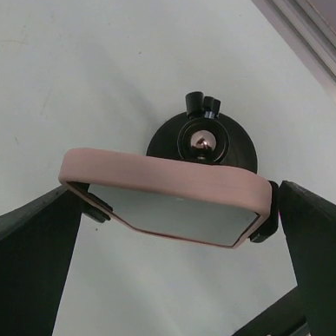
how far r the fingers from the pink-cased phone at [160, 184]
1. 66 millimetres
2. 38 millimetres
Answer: 2. 38 millimetres
